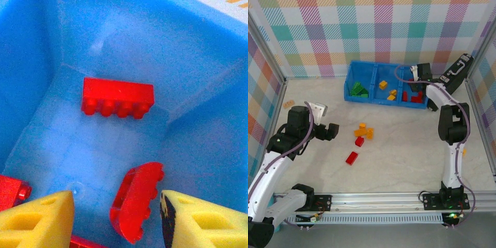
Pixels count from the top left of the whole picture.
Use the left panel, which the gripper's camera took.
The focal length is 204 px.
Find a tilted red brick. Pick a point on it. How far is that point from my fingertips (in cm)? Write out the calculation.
Where the fingertips would meet: at (117, 201), depth ≈ 9.3 cm
Tilted red brick: at (136, 201), depth ≈ 15.3 cm
Ahead = object depth - fingertip depth = 15.3 - 9.3 = 6.0 cm
Right of the fingertips ≈ 1.6 cm
Down from the fingertips ≈ 2.3 cm
Total distance = √(ahead² + right² + down²) = √(6.0² + 1.6² + 2.3²) = 6.6 cm
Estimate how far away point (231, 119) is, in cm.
12.2
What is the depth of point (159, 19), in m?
0.13
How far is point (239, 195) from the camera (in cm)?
9.5
